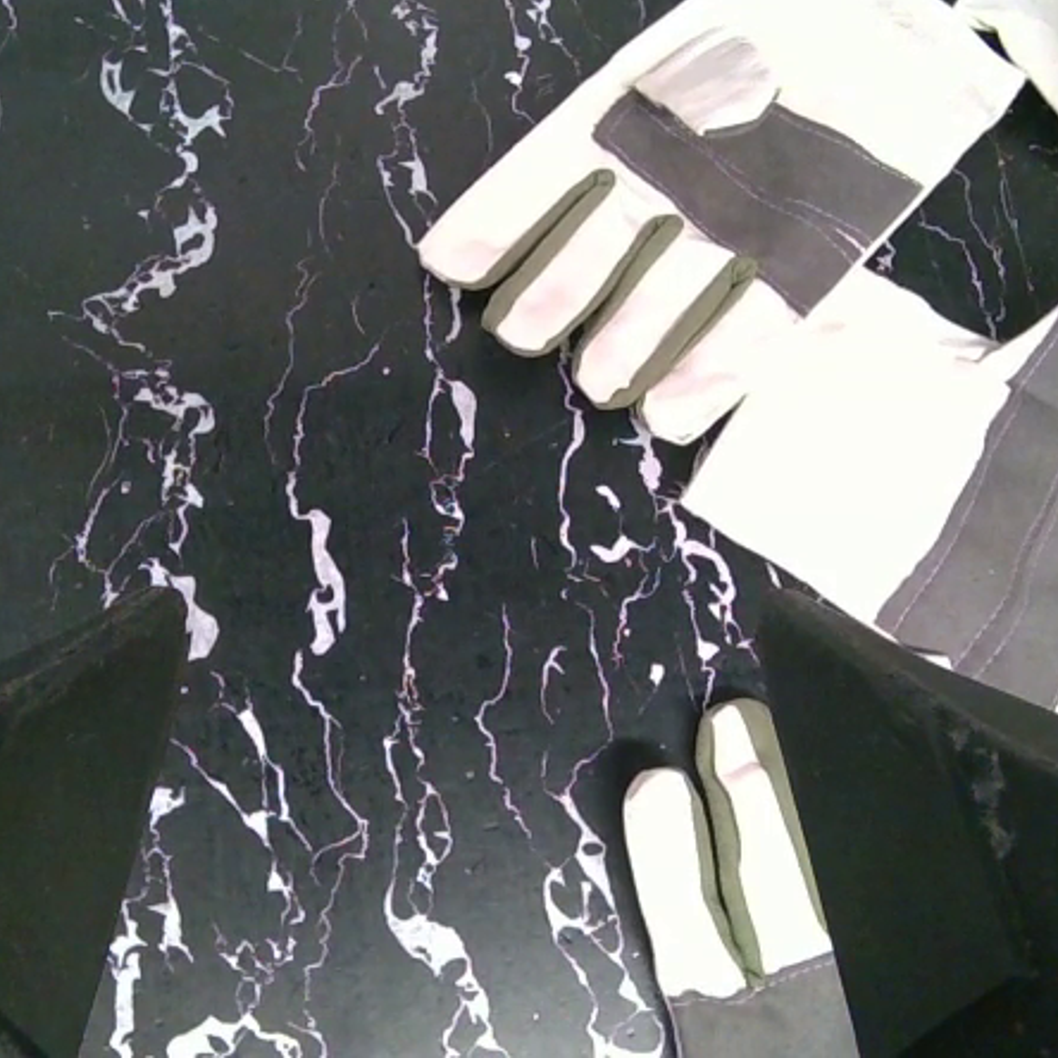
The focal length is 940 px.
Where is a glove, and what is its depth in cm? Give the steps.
Position in the image: (584, 241)
Edges: (608, 62), (834, 280)
Apparent span = √((834 - 608)² + (280 - 62)²) = 314 px
True span ≈ 13.0 cm
Distance from the camera = focal length × true span / apparent span = 940 × 13.0 / 314 = 38.9 cm
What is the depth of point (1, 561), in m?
0.332
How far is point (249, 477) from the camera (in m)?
0.346
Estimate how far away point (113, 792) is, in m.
0.120
